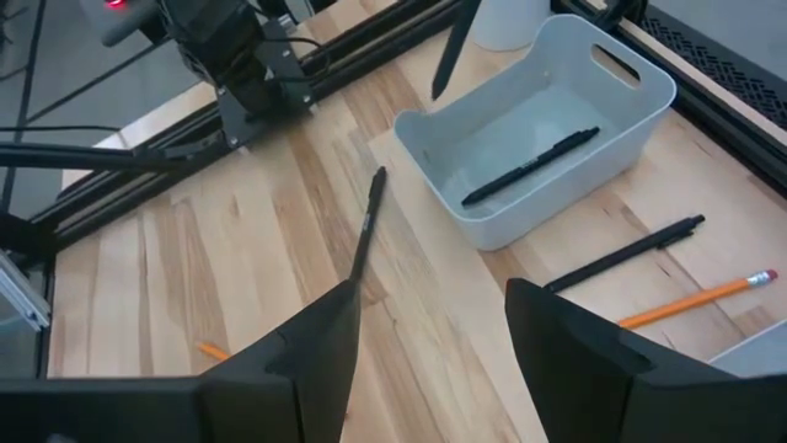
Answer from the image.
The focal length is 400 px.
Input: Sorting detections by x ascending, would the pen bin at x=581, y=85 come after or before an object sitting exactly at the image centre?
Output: After
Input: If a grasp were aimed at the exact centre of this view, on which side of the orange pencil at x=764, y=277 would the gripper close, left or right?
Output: Left
